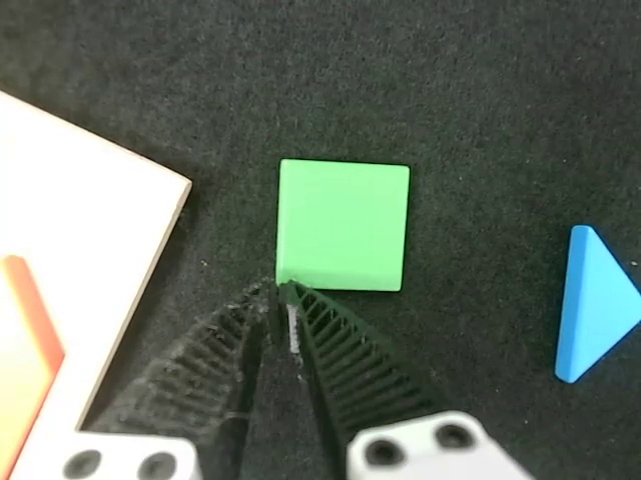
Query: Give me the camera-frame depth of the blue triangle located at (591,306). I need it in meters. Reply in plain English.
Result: Looking through the camera, the blue triangle located at (591,306) is about 0.14 meters away.
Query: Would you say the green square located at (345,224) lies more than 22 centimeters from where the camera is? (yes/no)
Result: no
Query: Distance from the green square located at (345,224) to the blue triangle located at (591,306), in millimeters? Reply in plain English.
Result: In the real scene, the blue triangle located at (591,306) and the green square located at (345,224) are separated by 78 millimeters, point to point.
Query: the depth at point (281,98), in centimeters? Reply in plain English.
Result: From the lens, point (281,98) is about 13 centimeters away.
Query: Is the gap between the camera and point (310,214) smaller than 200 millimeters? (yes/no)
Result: yes
